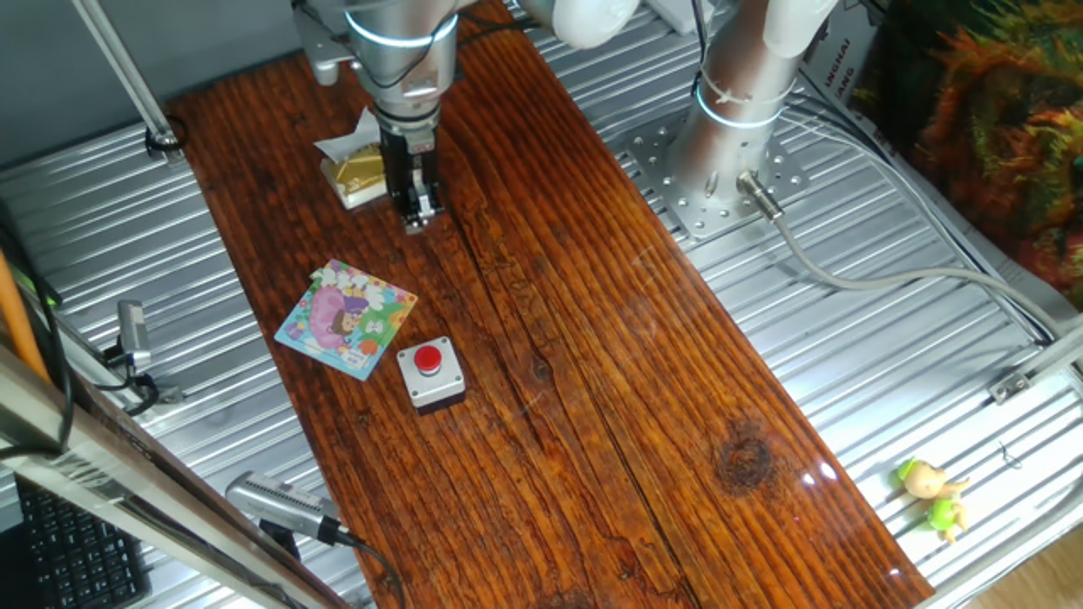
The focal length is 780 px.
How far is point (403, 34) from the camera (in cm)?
67.9
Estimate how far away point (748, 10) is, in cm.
93.2
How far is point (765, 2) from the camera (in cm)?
89.6
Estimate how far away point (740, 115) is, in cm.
106.6
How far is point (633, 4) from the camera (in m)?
0.681
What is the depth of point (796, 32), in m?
0.937
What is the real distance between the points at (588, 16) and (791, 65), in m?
0.454
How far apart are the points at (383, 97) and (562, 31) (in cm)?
19.0
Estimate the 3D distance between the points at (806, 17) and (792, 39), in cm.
3.4
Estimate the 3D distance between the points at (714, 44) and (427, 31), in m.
0.484
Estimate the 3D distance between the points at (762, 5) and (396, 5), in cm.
46.3
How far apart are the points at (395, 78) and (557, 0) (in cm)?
17.3
